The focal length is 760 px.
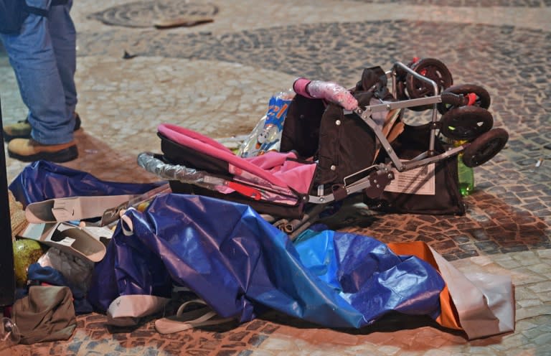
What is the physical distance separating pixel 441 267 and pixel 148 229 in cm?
145

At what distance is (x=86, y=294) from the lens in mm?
3994

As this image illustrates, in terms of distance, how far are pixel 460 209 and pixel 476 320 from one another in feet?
3.95

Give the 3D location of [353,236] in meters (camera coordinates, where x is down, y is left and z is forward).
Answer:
(0.32, -0.42, 4.12)

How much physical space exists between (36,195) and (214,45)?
13.9ft

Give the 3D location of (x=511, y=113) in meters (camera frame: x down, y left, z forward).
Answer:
(-0.53, -1.93, 6.21)

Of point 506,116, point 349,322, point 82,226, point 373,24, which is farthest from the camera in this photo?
point 373,24

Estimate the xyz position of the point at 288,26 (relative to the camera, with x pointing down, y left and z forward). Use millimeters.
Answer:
(-1779, -156, 8945)

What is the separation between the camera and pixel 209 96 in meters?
7.08

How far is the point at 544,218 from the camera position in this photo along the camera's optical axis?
457cm

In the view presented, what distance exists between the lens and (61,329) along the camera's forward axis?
149 inches

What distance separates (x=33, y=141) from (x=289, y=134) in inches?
97.1

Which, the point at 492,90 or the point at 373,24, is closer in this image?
the point at 492,90

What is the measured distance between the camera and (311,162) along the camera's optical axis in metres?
4.38

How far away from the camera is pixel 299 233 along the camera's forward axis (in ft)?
14.0

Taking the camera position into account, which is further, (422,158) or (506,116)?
(506,116)

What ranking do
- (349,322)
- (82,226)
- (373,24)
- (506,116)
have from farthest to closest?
1. (373,24)
2. (506,116)
3. (82,226)
4. (349,322)

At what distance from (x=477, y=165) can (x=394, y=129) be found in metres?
0.55

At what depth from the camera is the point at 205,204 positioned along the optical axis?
3.85 metres

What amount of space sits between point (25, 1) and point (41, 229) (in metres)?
2.13

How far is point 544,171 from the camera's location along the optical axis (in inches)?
204

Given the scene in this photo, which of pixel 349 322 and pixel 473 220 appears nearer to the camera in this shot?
pixel 349 322

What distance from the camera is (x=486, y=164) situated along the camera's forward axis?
5363mm
